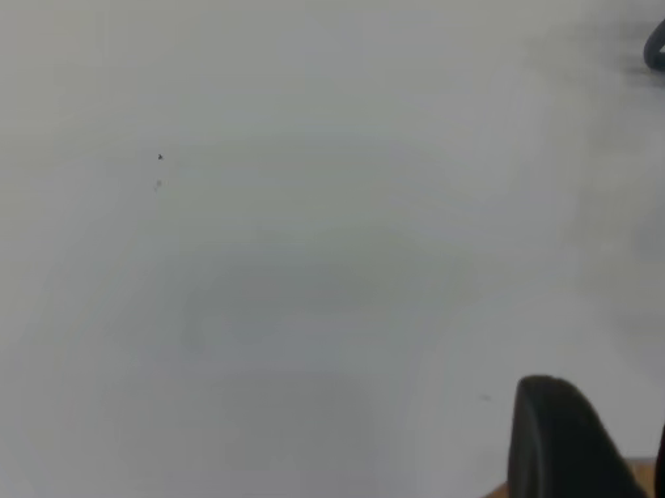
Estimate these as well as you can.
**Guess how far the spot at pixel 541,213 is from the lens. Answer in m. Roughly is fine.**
0.54 m, roughly.

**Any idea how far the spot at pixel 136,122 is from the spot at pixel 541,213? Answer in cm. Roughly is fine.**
28 cm

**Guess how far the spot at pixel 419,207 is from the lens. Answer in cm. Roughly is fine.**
It's 54 cm away.

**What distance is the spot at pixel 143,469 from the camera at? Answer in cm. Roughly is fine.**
I'd say 46 cm.

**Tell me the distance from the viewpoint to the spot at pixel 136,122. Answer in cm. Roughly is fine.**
I'd estimate 56 cm.

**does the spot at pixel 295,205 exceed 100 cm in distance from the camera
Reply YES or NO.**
NO

